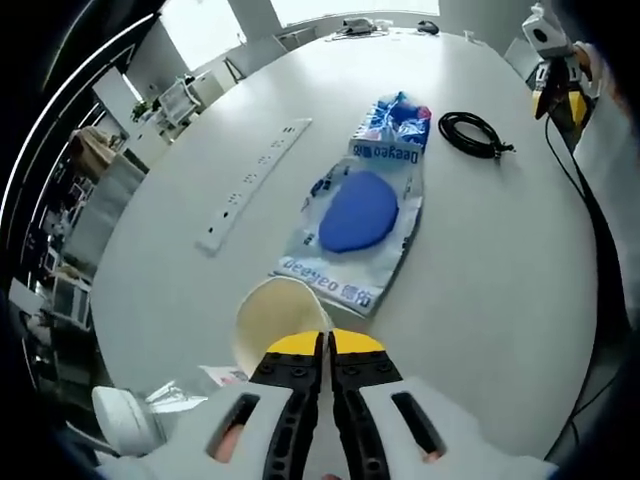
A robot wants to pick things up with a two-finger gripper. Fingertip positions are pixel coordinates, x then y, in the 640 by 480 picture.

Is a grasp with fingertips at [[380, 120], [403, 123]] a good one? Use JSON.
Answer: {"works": true}

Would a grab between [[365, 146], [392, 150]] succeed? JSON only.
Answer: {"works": false, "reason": "too_narrow"}

